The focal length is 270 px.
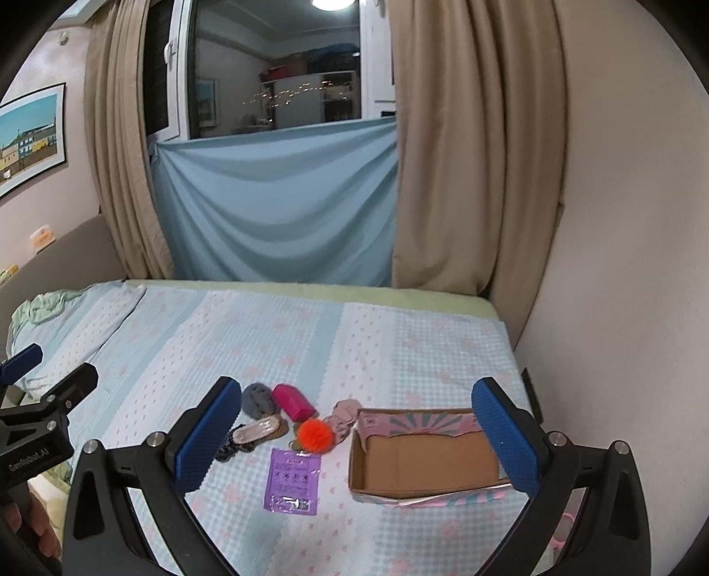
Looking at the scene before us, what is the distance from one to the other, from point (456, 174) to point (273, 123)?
777mm

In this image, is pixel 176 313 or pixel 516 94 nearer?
pixel 516 94

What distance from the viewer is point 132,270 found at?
1.067 metres

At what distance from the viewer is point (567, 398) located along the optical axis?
0.551 meters

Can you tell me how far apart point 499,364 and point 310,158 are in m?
0.944

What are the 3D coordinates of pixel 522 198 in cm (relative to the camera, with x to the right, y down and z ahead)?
(50.9, -31.5, 68.2)

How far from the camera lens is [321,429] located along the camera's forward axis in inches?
19.34

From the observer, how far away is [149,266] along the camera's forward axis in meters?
1.083

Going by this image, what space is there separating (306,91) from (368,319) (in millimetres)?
933

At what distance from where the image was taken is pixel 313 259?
117.3cm

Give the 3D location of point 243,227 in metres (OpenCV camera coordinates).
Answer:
(-0.497, -0.329, 1.110)

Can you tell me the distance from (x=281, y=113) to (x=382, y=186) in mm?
541

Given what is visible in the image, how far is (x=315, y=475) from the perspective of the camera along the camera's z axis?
1.483ft

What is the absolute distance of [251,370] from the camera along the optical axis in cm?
67.5

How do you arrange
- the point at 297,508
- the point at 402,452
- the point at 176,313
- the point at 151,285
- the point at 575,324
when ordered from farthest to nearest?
the point at 151,285 → the point at 176,313 → the point at 575,324 → the point at 402,452 → the point at 297,508

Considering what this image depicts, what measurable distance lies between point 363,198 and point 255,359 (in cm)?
69.9

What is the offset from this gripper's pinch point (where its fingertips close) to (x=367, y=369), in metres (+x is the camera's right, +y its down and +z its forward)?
(0.029, 0.135, 0.543)

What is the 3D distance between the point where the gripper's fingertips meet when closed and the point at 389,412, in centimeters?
38.3

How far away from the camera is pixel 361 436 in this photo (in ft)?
1.550

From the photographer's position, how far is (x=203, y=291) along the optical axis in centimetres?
98.6

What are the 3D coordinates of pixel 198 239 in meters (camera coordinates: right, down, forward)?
(-0.770, -0.302, 1.156)

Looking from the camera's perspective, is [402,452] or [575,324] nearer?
[402,452]

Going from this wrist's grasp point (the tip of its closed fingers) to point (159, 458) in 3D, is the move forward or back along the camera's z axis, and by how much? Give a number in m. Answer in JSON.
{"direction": "back", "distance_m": 0.075}

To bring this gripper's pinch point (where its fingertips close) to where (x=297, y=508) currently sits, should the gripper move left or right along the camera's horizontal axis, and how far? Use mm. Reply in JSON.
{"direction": "left", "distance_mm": 109}

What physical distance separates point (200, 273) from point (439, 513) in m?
1.406

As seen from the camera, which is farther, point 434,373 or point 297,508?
point 434,373

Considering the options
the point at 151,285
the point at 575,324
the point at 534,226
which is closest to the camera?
the point at 575,324
